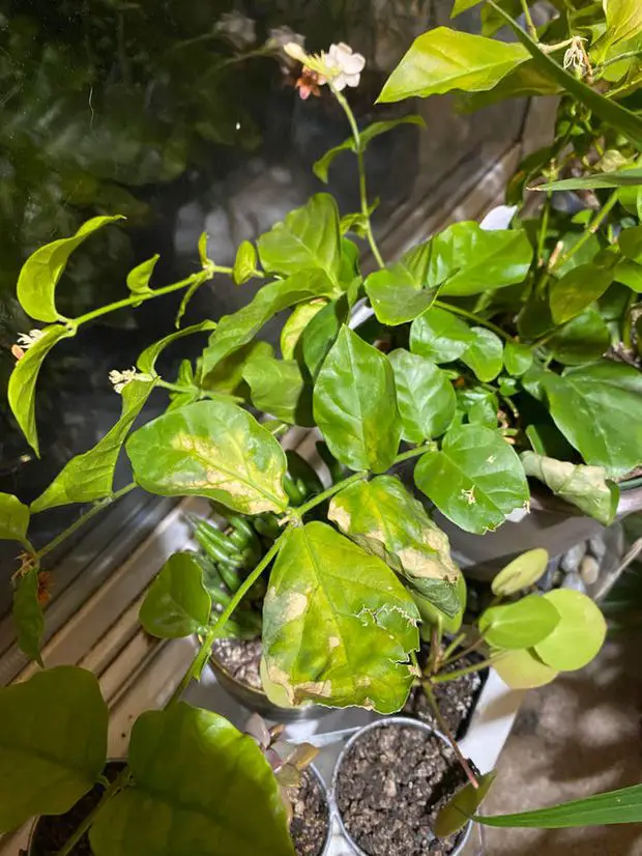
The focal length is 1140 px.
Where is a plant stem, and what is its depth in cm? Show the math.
Location: (361, 174)
Endpoints: (330, 83), (380, 265)
Span in pixels = √((380 − 330)² + (265 − 83)²) = 189 px
Actual span ≈ 10.7 cm
Distance from the camera = focal length × actual span ÷ span in pixels = 1140 × 10.7 ÷ 189 = 64.5 cm
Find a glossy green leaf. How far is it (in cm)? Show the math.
Location: (336, 624)
Endpoints: (300, 526), (367, 707)
Span in pixels = √((367 − 300)² + (707 − 526)²) = 193 px
Actual span ≈ 8.7 cm
Distance from the camera = focal length × actual span ÷ span in pixels = 1140 × 8.7 ÷ 193 = 51.4 cm
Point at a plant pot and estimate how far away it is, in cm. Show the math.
Location: (258, 694)
Endpoints: (209, 661), (317, 718)
Span in pixels = √((317 − 209)² + (718 − 661)²) = 122 px
Actual span ≈ 7.7 cm
Distance from the camera = focal length × actual span ÷ span in pixels = 1140 × 7.7 ÷ 122 = 72.0 cm
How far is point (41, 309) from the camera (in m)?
0.564
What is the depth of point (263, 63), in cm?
76.6
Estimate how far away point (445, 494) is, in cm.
57.3
